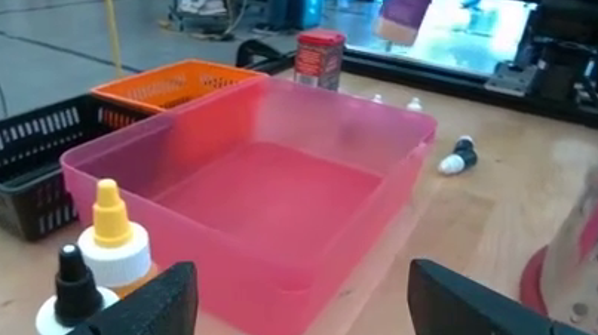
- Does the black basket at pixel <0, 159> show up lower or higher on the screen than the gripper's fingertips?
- higher
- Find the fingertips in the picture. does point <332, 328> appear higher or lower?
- lower
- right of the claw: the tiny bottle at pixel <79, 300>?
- no
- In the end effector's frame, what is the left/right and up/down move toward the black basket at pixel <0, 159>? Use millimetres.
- left by 221 millimetres, then down by 52 millimetres
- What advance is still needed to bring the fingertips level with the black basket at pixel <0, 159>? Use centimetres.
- 28.0 centimetres
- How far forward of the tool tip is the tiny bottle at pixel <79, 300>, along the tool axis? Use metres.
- 0.029 metres
